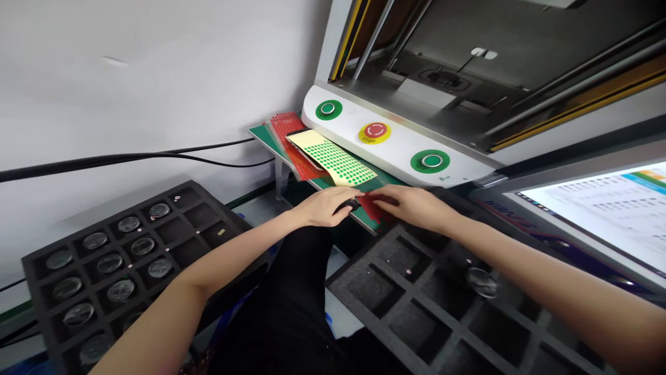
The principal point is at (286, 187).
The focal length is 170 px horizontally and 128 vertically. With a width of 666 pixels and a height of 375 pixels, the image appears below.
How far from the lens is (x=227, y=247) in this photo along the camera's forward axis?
26.5 centimetres

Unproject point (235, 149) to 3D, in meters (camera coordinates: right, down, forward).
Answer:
(-0.167, -0.165, 0.545)

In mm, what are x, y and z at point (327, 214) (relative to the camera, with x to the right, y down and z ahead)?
(66, 56, 270)

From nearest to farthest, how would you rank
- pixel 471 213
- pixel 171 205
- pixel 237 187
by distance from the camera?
pixel 471 213, pixel 171 205, pixel 237 187

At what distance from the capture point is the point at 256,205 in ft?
3.206

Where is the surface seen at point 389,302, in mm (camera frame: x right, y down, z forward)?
(144, 214, 234)

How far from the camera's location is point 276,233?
287 mm

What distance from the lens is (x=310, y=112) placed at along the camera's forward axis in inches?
15.42

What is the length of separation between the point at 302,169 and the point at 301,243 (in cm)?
28.9

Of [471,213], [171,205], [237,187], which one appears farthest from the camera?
[237,187]

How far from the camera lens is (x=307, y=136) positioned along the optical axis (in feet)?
1.261

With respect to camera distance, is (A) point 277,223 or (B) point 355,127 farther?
(B) point 355,127

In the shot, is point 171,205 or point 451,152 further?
point 171,205

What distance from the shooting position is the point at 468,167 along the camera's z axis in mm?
295

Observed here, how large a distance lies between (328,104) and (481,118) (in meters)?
0.301

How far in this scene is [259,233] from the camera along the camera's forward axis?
0.291 meters

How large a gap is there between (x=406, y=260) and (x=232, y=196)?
0.618m

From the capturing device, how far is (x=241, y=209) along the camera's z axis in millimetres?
961

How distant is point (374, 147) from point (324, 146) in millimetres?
102

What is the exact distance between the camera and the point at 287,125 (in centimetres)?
43.0

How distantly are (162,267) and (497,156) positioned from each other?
0.651 metres

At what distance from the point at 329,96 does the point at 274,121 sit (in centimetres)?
14.8
